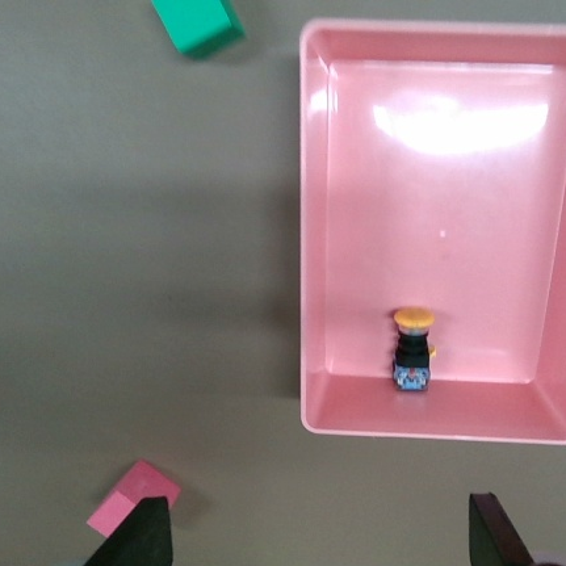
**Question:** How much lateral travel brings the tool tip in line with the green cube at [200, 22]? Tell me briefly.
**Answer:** Something like 10.7cm left.

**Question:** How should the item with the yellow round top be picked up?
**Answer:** It should be gripped gently by the sides of its body, without pressing on its round top.

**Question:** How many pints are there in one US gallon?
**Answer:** Eight pints

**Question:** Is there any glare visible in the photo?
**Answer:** Yes, a bright reflection of light is visible on the glossy inner surface of the container.

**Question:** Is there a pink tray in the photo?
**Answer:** Yes, there is a pink tray in the photo.

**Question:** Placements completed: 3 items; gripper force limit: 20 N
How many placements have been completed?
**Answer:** 3 items

